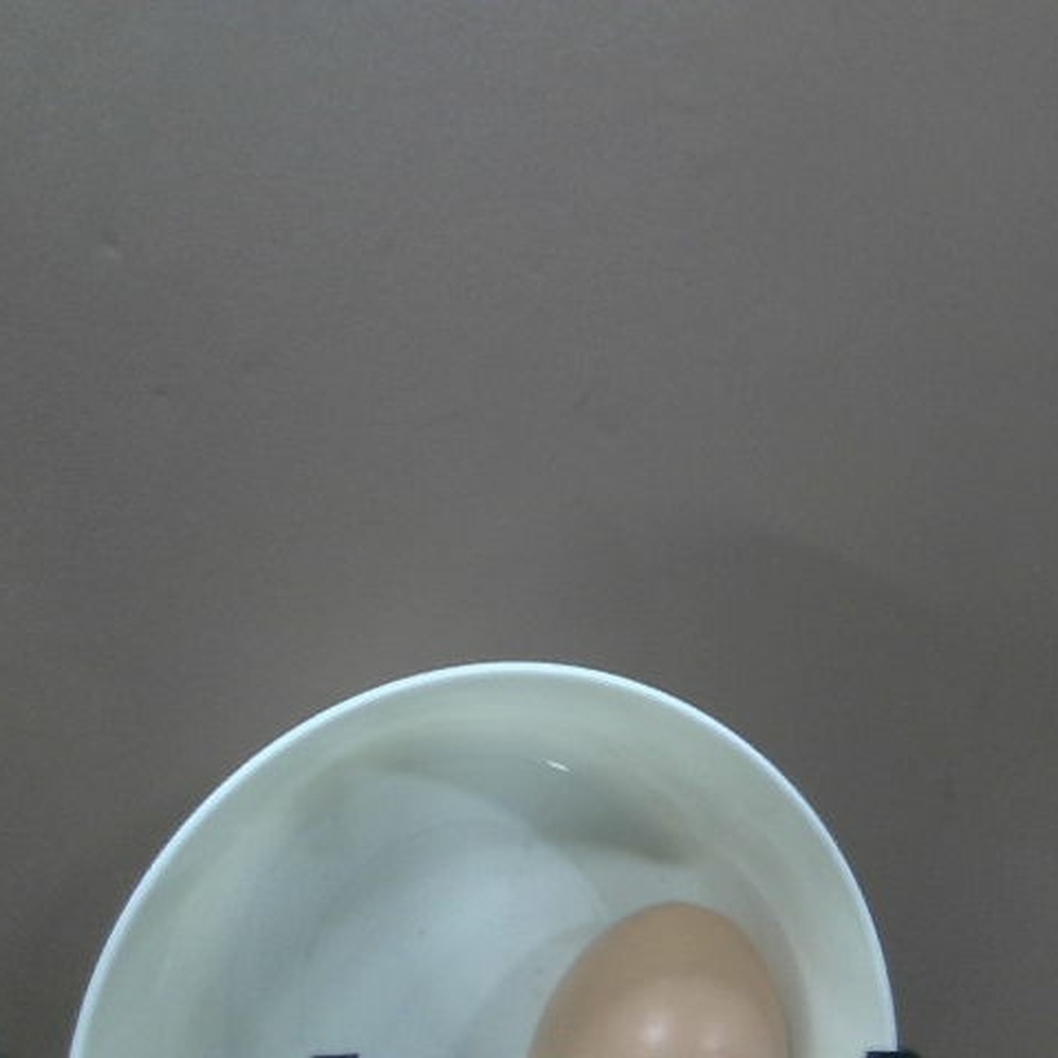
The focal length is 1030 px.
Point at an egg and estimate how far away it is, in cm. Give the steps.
Position in the image: (666, 997)
Edges: (565, 980), (772, 980)
Size in pixels = 772 - 565 = 207 px
True size ≈ 3.5 cm
Distance from the camera = focal length × true size / size in pixels = 1030 × 3.5 / 207 = 17.4 cm
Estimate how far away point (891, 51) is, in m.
0.224
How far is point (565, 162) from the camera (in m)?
0.204
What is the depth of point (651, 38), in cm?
21.1
